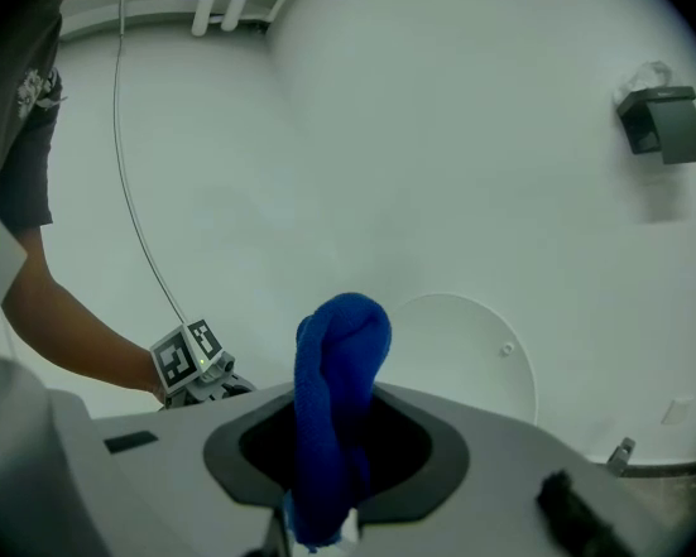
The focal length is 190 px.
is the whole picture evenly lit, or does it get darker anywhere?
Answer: darker at the corners
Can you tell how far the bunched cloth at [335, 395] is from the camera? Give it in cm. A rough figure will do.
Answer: 8
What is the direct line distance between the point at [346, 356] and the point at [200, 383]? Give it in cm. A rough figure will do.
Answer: 22
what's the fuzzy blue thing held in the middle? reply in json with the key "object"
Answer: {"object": "cloth"}
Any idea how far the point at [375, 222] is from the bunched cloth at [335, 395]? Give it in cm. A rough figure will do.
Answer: 69
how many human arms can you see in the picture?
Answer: just one
